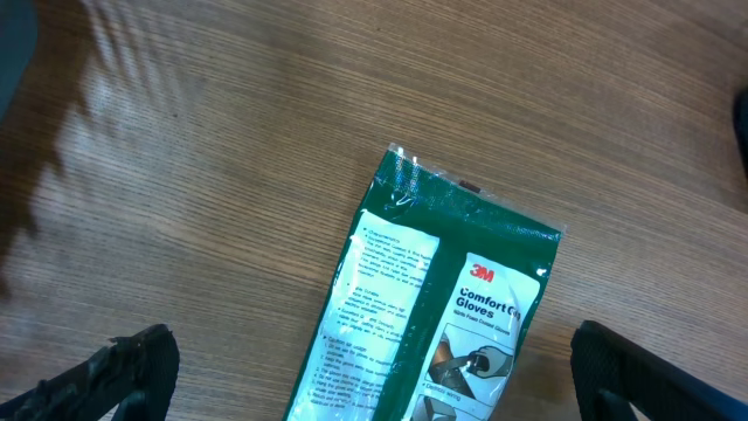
distance, fingertips to the packet located at column 440, row 280: 147 mm
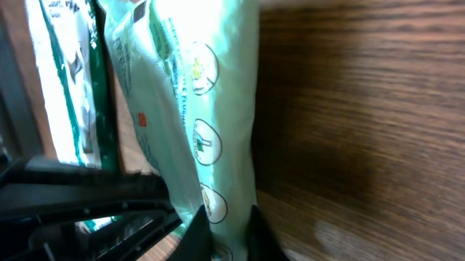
distance, fingertips to the green packet located at column 70, row 61: 172 mm
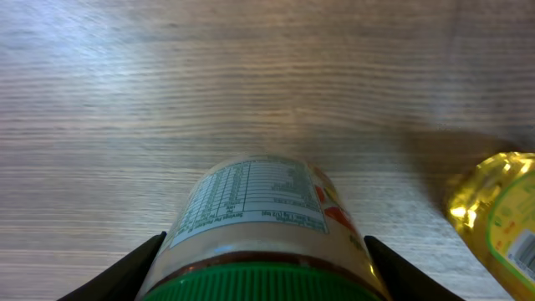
distance, fingertips to the green ribbed cap located at column 255, row 281: 44 mm
